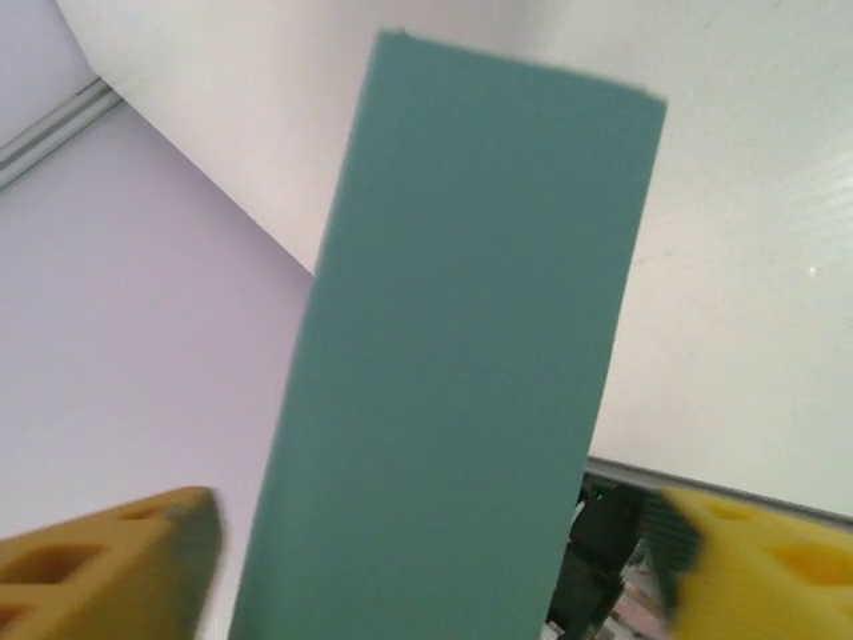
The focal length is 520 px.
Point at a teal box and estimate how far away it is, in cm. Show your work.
Position in the image: (448, 370)
Endpoints: (302, 332), (599, 403)
Size in the image = sqrt((599 - 302)**2 + (403 - 332)**2) = 305 px
Real size ~ 4.2 cm
Distance = focal length * real size / size in the image = 520 * 4.2 / 305 = 7.2 cm
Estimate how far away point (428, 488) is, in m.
0.072
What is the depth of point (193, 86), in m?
0.460
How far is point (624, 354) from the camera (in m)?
0.319
